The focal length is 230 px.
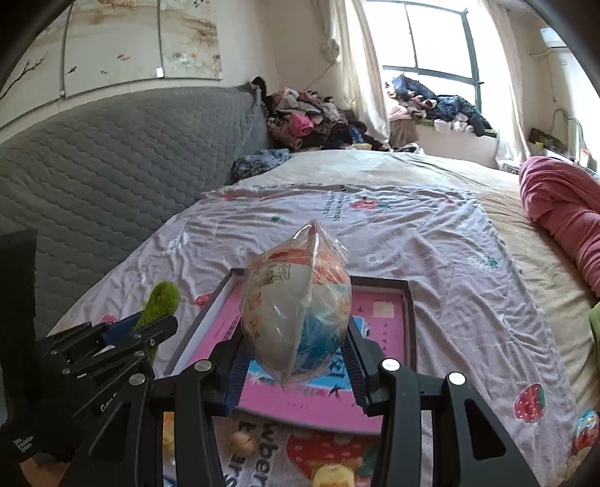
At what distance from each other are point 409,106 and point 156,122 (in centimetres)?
233.4

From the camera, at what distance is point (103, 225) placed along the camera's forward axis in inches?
19.88

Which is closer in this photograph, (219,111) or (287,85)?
(219,111)

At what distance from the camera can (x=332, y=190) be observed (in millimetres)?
705

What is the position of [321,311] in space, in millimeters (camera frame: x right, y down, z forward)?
(9, 19, 84)

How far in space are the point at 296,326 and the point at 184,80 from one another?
1.53 m

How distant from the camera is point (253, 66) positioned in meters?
1.50

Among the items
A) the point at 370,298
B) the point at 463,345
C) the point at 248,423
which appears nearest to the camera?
the point at 248,423

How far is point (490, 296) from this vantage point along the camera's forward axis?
28.1 cm

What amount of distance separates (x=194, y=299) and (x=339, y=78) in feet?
7.83

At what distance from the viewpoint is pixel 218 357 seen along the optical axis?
0.264ft

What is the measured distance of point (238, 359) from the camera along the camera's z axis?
8.3cm

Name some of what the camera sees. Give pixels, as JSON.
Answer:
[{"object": "green tie", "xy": [161, 299]}, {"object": "rolled pink blanket", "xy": [563, 209]}]

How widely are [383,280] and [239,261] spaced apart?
0.895 ft

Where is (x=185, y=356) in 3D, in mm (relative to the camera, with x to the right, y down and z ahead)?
(-158, 132, 274)

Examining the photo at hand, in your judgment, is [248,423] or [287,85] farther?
[287,85]

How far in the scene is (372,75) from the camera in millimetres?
1579

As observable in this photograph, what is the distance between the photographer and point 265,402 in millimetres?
229
